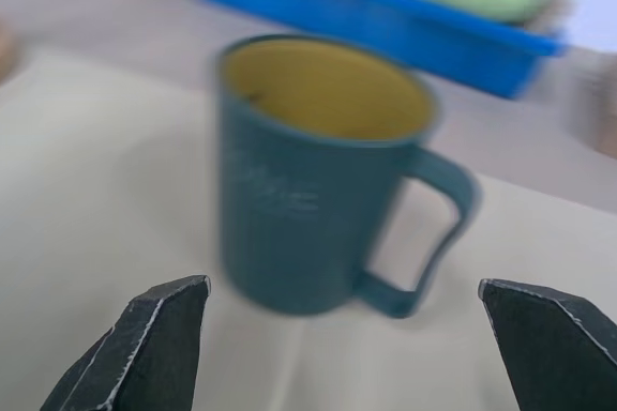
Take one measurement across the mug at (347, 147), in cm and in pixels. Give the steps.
Real size ≈ 10.4 cm
Endpoints: (346, 44), (350, 299)
Apparent size = sqrt((350 - 346)^2 + (299 - 44)^2) = 255 px
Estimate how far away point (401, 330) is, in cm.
18.8
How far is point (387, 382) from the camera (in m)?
0.17
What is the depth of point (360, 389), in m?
0.17
